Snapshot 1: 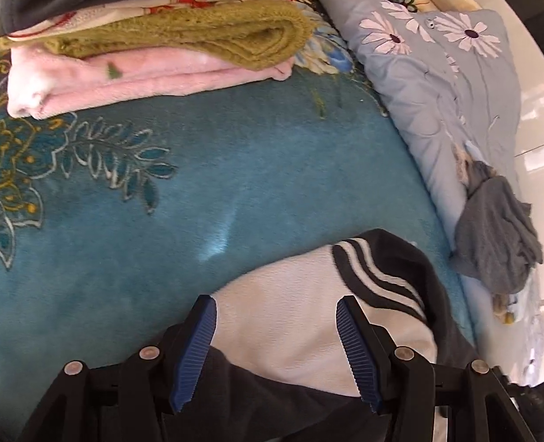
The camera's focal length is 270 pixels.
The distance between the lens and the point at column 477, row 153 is 47.2 cm.
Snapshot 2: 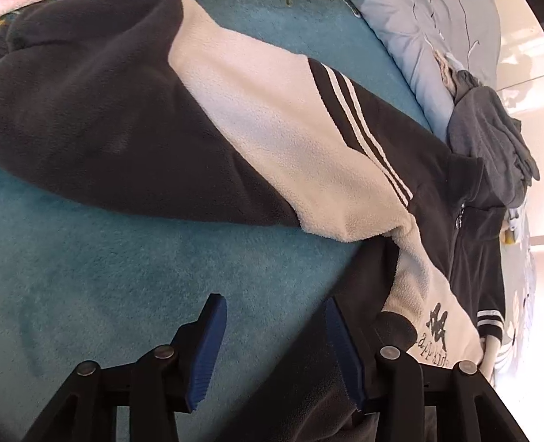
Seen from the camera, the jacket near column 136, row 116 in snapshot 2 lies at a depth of 11.3 cm.
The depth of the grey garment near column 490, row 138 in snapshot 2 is 33.3 cm.
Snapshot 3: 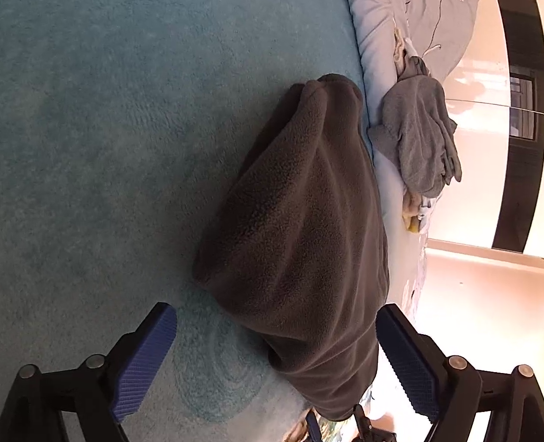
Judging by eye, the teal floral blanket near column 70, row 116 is 8.6 cm from the camera.
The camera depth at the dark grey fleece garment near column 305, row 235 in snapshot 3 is 15.4 cm.
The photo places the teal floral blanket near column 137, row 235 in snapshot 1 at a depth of 18.5 cm.
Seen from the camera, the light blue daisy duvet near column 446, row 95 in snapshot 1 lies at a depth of 47.1 cm.
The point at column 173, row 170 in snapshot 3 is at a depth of 13.7 cm.
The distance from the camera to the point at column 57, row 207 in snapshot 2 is 11.0 cm.
